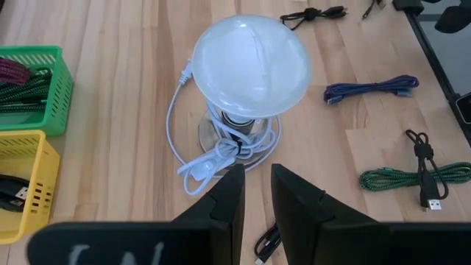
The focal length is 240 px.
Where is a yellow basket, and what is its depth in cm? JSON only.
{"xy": [22, 149], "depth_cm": 28.0}
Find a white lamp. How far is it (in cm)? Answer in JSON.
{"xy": [251, 69], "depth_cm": 17.6}
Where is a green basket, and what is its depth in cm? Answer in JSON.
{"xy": [37, 56], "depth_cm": 30.4}
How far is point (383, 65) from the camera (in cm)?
40.9
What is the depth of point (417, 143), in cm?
33.3
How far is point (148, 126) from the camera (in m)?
0.331
